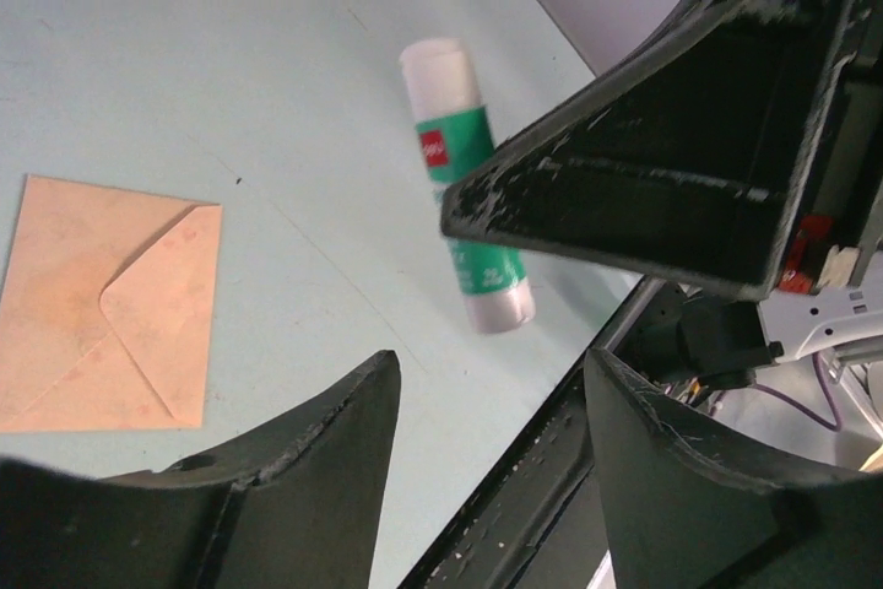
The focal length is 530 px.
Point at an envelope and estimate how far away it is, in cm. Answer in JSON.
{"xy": [96, 308], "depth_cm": 33.4}
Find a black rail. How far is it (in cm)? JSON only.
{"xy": [548, 466], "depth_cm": 46.4}
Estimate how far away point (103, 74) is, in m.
0.38
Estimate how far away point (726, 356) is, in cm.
44.6
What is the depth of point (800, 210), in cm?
11.9
